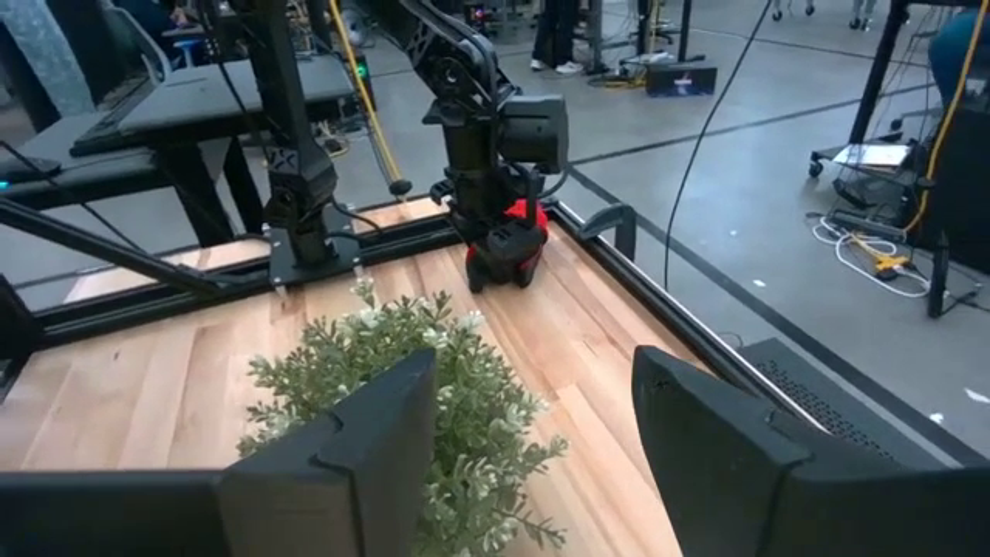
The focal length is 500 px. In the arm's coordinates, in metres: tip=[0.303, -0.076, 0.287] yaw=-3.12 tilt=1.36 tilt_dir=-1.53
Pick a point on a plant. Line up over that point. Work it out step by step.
Plant: at (475, 515)
Where the gripper would land: below the image
Gap right in the image ≈ -0.030 m
Gap up in the image ≈ 0.059 m
Image right, in the arm's axes = (cos(yaw), sin(yaw)) = (cos(-3.12), sin(-3.12)) = (-1.000, -0.022)
Image up, in the arm's axes = (-sin(yaw), cos(yaw)) = (0.022, -1.000)
Move = gap right × image right + gap up × image up = -0.030 × (-1.000, -0.022) + 0.059 × (0.022, -1.000) = (0.031, -0.058) m
Target = tip + move = (0.303, -0.076) + (0.031, -0.058) = (0.334, -0.134) m
Distance to move = √(0.031² + (-0.058)²) = 0.066 m
Lined up to begin with (within 0.02 m)? 0.066 ≥ 0.02, so no
